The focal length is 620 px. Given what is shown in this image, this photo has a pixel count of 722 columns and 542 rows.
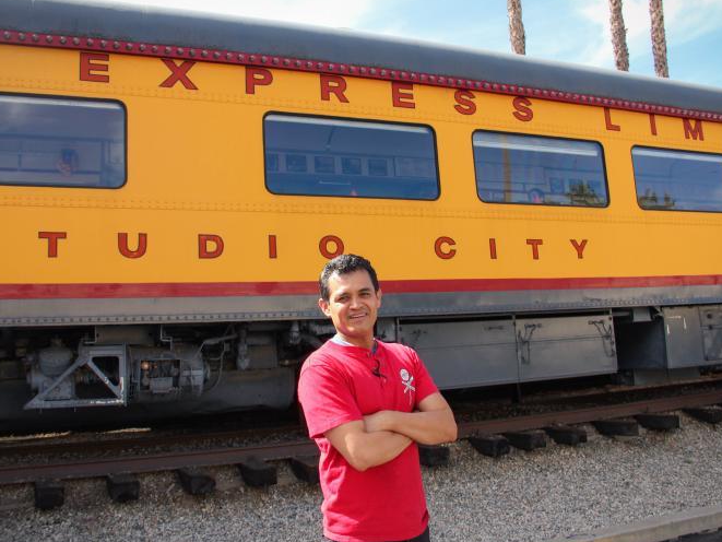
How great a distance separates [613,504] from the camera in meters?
4.37

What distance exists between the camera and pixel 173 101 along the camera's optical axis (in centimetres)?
449

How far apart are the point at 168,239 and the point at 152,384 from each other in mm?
1088

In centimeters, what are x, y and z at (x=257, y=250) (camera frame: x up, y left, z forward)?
(15, 78, 462)

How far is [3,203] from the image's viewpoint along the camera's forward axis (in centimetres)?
401

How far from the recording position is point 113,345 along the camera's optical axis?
4356 millimetres

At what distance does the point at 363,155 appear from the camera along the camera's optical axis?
508 cm

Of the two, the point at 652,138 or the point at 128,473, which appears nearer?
the point at 128,473

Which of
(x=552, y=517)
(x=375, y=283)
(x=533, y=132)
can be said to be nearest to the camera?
(x=375, y=283)

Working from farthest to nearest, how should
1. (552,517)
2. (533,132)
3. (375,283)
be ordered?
(533,132), (552,517), (375,283)

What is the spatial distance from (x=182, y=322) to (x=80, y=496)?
1.31m

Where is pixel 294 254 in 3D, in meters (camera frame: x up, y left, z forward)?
(0.13, 0.51, 4.72)

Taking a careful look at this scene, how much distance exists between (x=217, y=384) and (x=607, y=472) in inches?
126

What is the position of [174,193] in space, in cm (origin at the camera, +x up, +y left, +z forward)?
(56, 135, 442)

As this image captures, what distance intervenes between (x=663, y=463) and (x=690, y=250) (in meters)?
2.35

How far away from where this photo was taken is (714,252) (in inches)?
262

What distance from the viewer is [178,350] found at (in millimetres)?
4687

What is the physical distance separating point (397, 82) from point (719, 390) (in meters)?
5.11

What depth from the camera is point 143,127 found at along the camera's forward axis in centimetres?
439

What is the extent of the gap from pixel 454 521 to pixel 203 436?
2251mm

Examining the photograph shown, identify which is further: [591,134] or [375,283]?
[591,134]

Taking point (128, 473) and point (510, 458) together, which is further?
point (510, 458)

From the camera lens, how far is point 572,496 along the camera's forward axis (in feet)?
14.8
